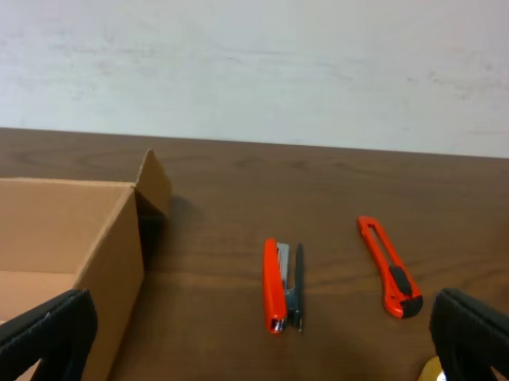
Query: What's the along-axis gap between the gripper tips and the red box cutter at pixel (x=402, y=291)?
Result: 17.8 centimeters.
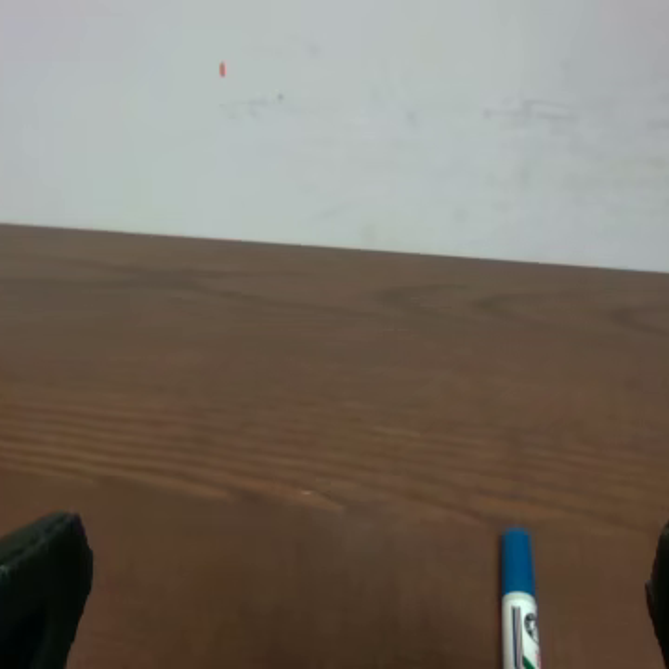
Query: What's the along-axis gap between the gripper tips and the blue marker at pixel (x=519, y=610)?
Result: 11.0 centimeters.
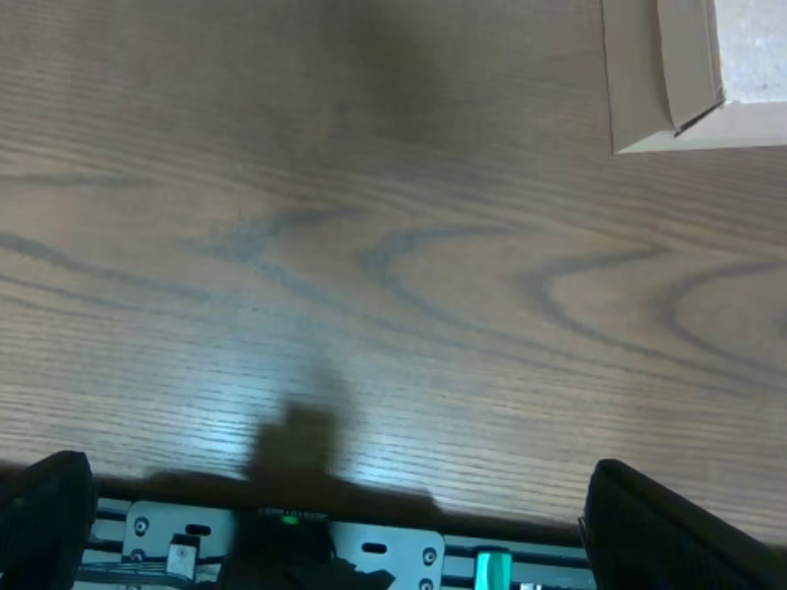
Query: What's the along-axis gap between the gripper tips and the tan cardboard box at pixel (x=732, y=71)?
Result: 22.0 centimeters.
